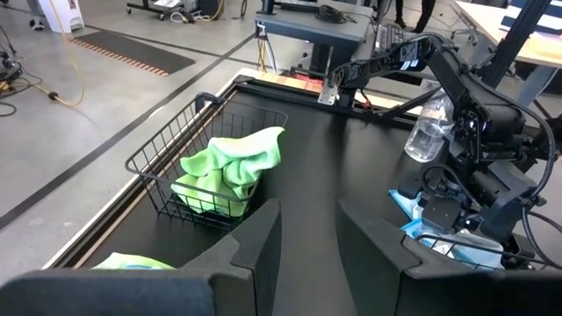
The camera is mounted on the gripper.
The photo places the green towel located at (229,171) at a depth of 22.3in.
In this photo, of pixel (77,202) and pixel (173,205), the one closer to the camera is pixel (173,205).
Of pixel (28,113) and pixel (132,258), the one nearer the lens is pixel (132,258).
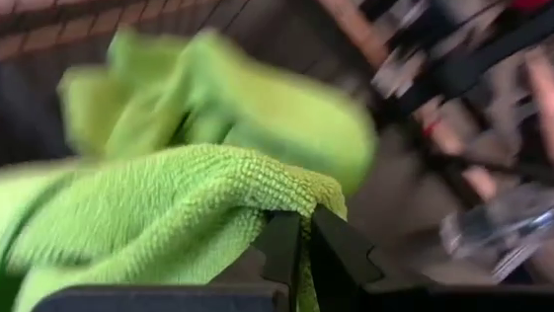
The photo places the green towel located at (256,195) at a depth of 3.8in.
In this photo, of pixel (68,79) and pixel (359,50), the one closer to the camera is pixel (68,79).
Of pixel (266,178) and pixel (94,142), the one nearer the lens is pixel (266,178).
